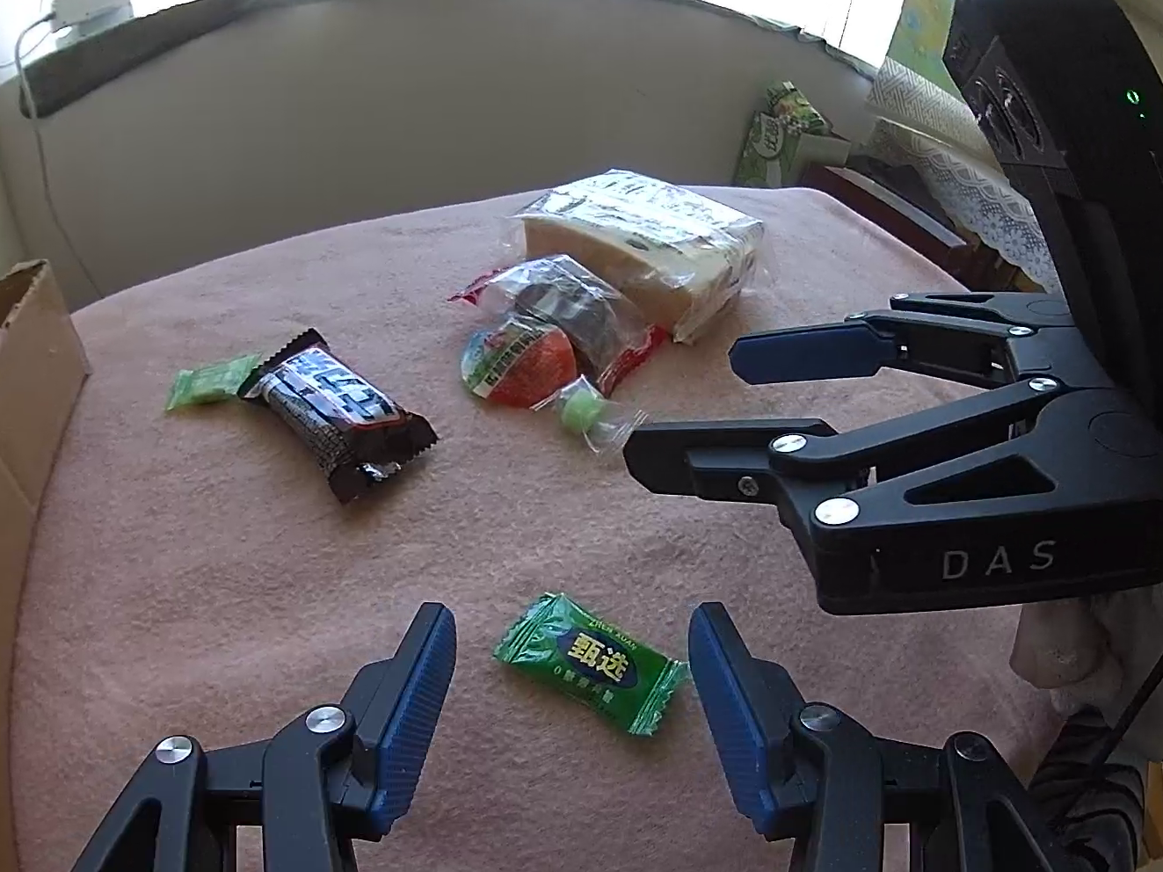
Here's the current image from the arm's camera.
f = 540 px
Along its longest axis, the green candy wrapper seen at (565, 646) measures 1.8 inches.
